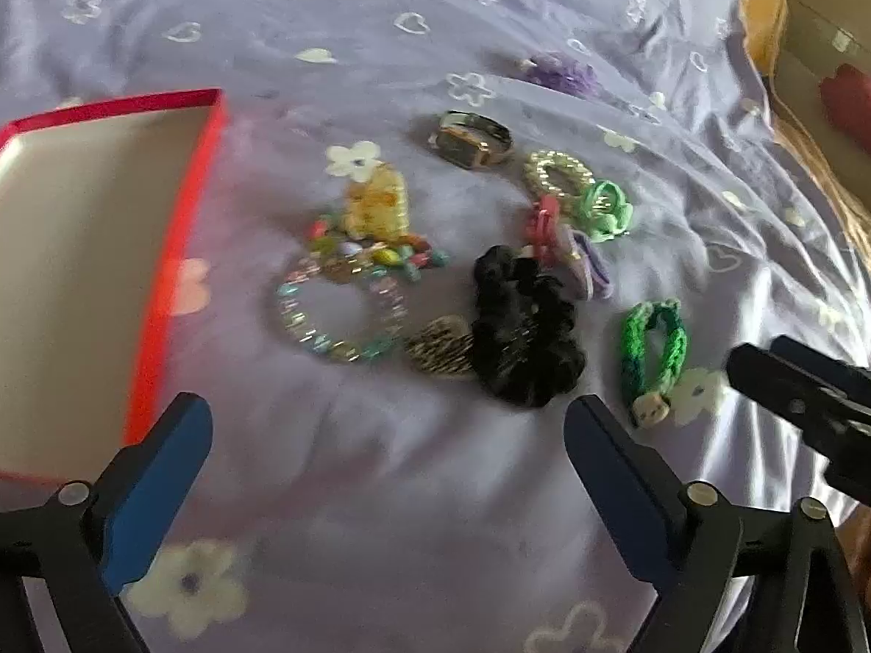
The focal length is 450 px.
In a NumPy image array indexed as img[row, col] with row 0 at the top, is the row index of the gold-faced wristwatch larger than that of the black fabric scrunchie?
no

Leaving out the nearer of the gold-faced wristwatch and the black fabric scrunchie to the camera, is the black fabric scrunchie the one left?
no

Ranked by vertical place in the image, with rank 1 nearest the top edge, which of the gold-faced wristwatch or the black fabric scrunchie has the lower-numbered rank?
the gold-faced wristwatch

